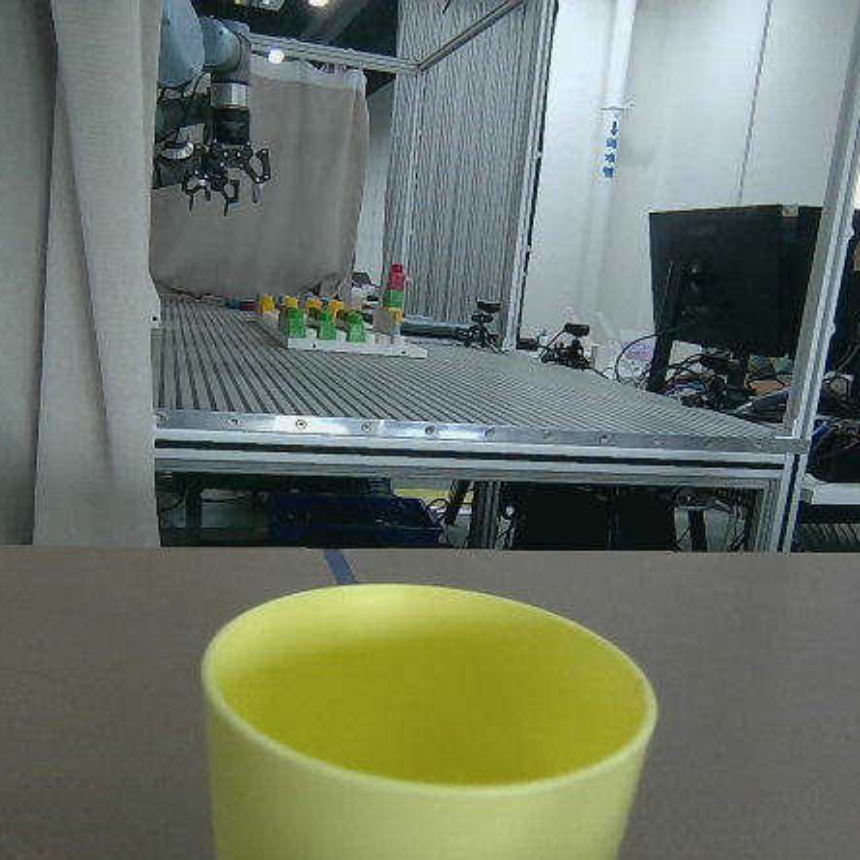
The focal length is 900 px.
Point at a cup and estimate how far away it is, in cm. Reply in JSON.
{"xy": [428, 748], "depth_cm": 19.4}
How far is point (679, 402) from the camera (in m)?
1.563
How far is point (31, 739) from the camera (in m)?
0.276
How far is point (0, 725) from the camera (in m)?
0.282
